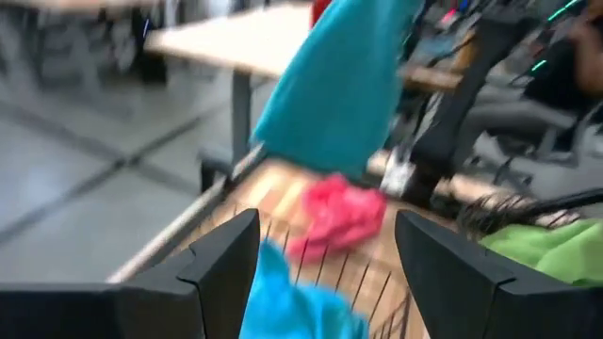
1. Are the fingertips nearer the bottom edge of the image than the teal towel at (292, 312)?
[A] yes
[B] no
[B]
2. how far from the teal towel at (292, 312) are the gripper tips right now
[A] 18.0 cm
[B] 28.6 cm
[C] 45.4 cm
[B]
